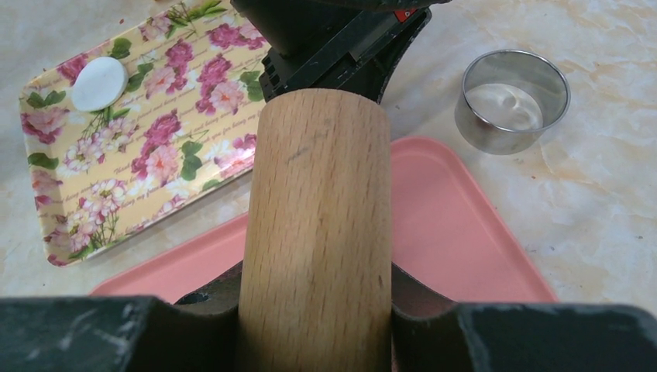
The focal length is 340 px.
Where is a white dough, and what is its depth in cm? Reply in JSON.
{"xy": [99, 87], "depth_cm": 32.6}
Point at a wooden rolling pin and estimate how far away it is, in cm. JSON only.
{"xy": [318, 255], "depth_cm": 7.0}
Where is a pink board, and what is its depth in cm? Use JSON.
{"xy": [457, 248], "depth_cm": 23.0}
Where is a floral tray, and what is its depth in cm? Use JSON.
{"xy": [126, 160], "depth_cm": 29.4}
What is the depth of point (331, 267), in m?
0.070
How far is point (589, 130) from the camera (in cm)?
24.8
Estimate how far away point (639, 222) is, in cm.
22.1
